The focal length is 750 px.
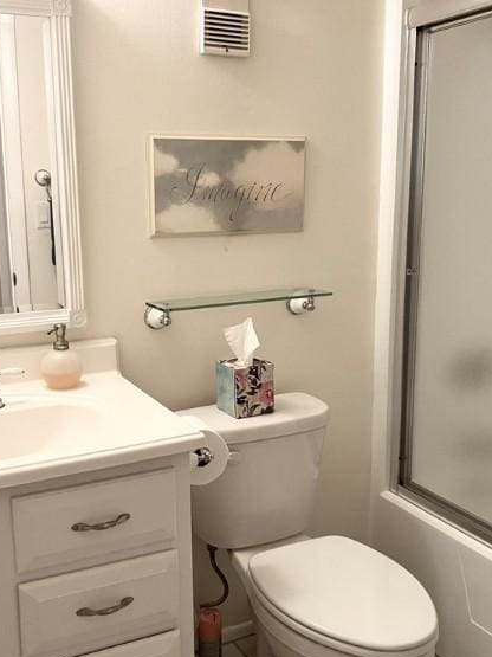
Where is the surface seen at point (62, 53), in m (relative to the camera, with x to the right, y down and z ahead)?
(-0.42, -0.62, 1.69)

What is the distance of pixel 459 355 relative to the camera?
2.19 m

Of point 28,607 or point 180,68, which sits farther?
point 180,68

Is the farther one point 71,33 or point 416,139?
point 416,139

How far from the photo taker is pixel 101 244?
1845 mm

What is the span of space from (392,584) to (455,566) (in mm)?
439

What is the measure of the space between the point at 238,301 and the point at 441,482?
0.85 m

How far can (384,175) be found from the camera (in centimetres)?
221

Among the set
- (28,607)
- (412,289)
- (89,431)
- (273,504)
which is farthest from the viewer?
(412,289)

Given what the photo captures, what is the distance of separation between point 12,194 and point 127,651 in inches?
40.4

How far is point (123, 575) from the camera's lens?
1.43 metres

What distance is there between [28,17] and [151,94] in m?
0.33

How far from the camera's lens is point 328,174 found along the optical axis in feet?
7.01

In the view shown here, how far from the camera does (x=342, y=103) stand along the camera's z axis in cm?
212

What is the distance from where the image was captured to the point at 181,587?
151cm

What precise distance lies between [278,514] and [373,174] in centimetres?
101

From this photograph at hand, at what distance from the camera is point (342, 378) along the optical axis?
7.44 ft

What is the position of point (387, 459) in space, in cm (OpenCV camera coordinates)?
(43, 40, 232)

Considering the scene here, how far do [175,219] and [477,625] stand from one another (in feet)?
4.32

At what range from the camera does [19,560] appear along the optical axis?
1.33m

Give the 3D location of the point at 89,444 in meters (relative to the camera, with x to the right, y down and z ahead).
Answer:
(-0.29, 0.22, 1.39)

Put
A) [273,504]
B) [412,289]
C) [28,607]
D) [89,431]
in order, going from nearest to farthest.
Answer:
[28,607] < [89,431] < [273,504] < [412,289]

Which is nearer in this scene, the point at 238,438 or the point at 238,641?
the point at 238,438
